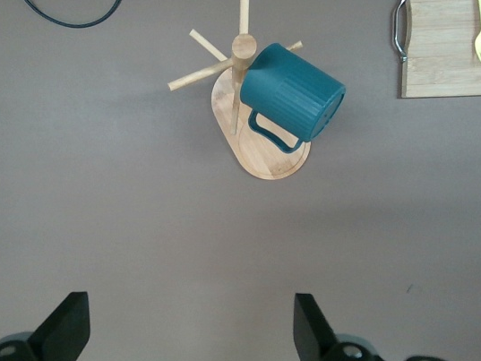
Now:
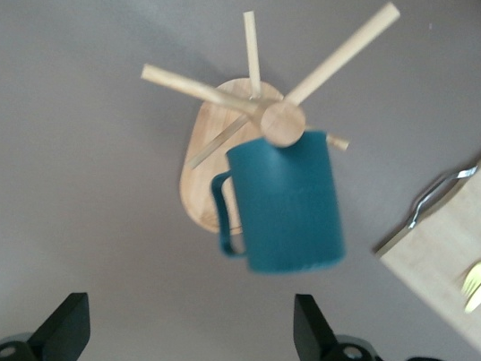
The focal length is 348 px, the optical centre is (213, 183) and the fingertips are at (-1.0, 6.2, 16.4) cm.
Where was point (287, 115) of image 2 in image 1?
[242, 40]
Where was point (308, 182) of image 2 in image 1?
[288, 68]
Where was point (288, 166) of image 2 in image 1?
[271, 69]
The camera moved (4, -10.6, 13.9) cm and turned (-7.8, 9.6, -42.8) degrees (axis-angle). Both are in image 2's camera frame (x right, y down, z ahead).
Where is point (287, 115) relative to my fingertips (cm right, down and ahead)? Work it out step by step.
In image 1: (242, 40)
Lens distortion: small
Corrected for the turn = (242, 40) rotated by (7.8, -9.6, 42.8) degrees = (299, 30)
Shift in y = 30 − 115 = -85 px
Pixels from centre = 30 − 183 = -153 px
Depth = (focal length × move down − pixels from centre × move ahead) / shift = (348 × (-10.6) − (-153) × 13.9) / (-85) = (-3688.8 − (-2126.7)) / (-85) = -1562.1 / (-85) = 18.4 cm
Right of the camera = (x − centre x) × depth / focal length = (287 − 213) × 18.4 / 348 = 3.9 cm
Down from the camera = (y − centre y) × depth / focal length = (115 − 183) × 18.4 / 348 = -3.6 cm
Offset = (right, down, depth) − fingertips = (3.9, -3.6, 18.4) − (-1.0, 6.2, 16.4) = (4.9, -9.8, 2.0) cm
Would closing now pinch that exact spot? no
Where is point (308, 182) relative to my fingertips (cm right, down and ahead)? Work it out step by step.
In image 1: (288, 68)
Lens distortion: small
Corrected for the turn = (288, 68) rotated by (7.8, -9.6, 42.8) degrees = (310, 86)
Shift in y = 86 − 182 = -96 px
Pixels from centre = 86 − 183 = -97 px
Depth = (focal length × move down − pixels from centre × move ahead) / shift = (348 × (-10.6) − (-97) × 13.9) / (-96) = (-3688.8 − (-1348.3)) / (-96) = -2340.5 / (-96) = 24.4 cm
Right of the camera = (x − centre x) × depth / focal length = (308 − 213) × 24.4 / 348 = 6.7 cm
Down from the camera = (y − centre y) × depth / focal length = (182 − 183) × 24.4 / 348 = -0.1 cm
Offset = (right, down, depth) − fingertips = (6.7, -0.1, 24.4) − (-1.0, 6.2, 16.4) = (7.7, -6.3, 8.0) cm
Would closing now pinch that exact spot? no
